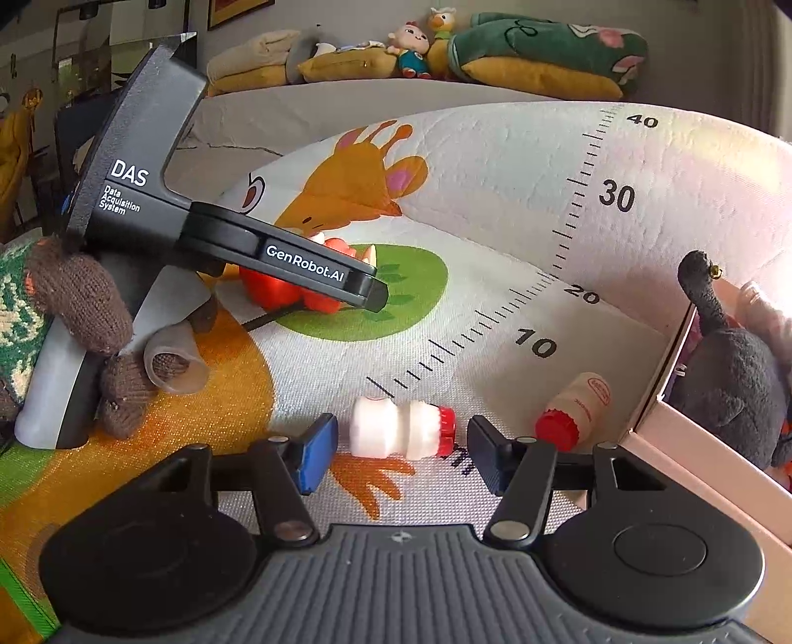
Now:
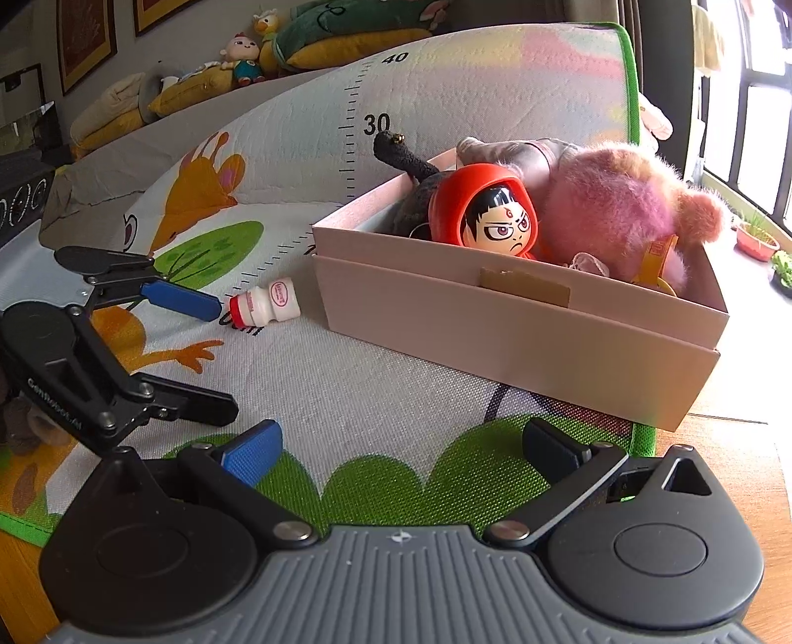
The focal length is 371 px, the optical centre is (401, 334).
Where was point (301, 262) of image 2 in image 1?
[516, 357]
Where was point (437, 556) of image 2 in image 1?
on the gripper
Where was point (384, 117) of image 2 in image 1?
[628, 190]
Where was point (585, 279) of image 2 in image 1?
out of view
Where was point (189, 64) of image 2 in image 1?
[348, 36]
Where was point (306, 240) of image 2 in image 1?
[513, 317]
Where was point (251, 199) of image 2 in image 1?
[421, 218]
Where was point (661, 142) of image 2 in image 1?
out of view
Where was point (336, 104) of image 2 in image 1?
[570, 148]
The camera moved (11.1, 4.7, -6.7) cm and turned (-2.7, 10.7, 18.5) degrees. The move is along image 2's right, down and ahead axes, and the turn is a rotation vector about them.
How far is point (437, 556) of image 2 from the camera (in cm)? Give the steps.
Match in image 1: it moves with the camera, so can't triangulate
Depth ≈ 5.1 cm
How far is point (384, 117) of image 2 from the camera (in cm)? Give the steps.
Match in image 1: (628, 190)
Lens distortion: too large to triangulate
Depth ≈ 34.1 cm
